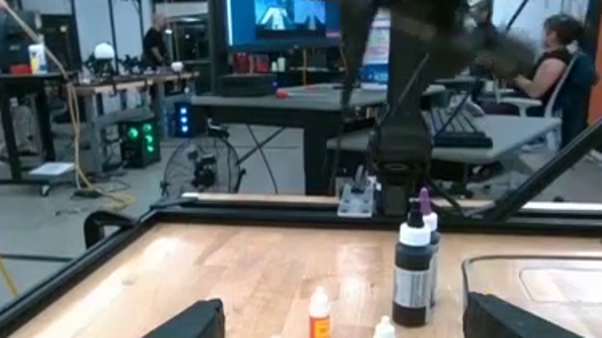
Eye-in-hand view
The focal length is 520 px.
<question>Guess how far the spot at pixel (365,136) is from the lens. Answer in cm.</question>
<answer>112.5 centimeters.</answer>
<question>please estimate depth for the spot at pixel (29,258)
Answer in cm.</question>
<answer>264.4 centimeters.</answer>
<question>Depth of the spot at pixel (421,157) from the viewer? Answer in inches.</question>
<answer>28.3 inches.</answer>
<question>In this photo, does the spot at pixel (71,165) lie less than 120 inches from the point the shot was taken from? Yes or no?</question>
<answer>No.</answer>
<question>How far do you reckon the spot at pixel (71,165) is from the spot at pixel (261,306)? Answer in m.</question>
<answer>3.723 meters.</answer>
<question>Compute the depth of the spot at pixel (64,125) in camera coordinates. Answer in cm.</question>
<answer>398.2 centimeters.</answer>
